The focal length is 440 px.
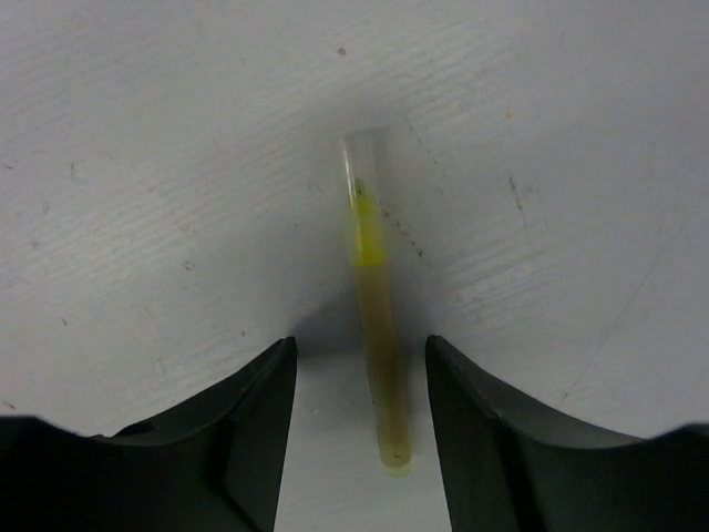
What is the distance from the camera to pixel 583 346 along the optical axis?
0.503ft

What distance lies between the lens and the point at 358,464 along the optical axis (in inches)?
6.55

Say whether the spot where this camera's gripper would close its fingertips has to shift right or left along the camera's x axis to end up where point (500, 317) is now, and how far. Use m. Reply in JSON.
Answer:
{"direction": "right", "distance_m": 0.048}

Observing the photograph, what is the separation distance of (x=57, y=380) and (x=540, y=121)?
186 mm

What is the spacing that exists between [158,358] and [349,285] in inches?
2.87

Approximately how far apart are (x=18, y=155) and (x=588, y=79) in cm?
17.5

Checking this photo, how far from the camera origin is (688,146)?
13.4 centimetres

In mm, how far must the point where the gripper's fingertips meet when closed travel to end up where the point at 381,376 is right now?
20

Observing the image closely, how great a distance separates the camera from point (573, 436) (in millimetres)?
67

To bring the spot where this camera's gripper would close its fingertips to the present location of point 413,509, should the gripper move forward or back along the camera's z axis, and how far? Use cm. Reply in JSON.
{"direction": "forward", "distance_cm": 2.3}

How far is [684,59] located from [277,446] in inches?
6.31

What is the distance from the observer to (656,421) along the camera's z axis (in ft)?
0.533

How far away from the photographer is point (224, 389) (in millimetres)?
95

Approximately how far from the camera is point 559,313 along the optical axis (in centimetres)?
14.9

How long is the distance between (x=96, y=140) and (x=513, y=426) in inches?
5.48

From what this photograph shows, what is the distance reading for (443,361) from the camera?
0.381ft

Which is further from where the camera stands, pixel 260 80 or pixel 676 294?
pixel 676 294

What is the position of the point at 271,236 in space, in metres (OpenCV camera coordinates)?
(-0.030, -0.012, 0.141)

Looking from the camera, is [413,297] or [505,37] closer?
[505,37]

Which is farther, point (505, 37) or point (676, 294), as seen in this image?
point (676, 294)

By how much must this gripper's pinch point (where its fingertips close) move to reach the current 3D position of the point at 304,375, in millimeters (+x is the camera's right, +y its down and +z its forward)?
(-20, 18, 6)

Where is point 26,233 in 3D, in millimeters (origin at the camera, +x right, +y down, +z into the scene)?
(-110, -13, 140)

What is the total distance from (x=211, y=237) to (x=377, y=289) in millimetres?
56

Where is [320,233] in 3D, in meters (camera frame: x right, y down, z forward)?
(-0.014, -0.013, 0.141)

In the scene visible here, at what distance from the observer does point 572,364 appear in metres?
0.155
